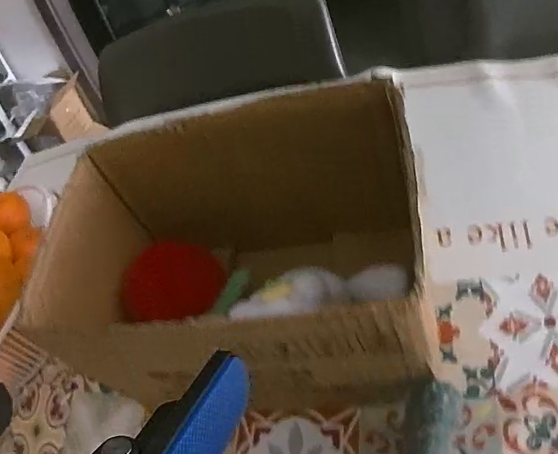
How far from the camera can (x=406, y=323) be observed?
0.168 metres

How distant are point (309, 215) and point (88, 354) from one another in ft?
0.634

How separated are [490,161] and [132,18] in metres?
1.546

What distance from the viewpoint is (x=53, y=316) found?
0.261 meters

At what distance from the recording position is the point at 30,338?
9.23 inches

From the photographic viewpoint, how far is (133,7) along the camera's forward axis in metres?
1.468

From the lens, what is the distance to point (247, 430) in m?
0.304

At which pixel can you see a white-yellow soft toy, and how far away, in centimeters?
(318, 291), 26.1 centimeters

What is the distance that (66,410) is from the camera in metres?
0.373

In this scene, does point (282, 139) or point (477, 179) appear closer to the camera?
point (282, 139)

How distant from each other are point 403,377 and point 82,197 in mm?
249

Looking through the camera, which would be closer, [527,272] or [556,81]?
[527,272]

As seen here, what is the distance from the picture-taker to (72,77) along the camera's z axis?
157.4 centimetres

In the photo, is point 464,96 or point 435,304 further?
point 464,96

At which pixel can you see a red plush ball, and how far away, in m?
(173, 280), 0.314 m

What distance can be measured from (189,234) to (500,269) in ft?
0.841

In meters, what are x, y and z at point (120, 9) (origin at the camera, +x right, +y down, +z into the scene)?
(-0.645, -0.789, 1.478)

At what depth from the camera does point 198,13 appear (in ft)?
1.802

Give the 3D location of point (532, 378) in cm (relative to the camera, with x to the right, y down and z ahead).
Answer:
(16.3, 10.3, 25.0)
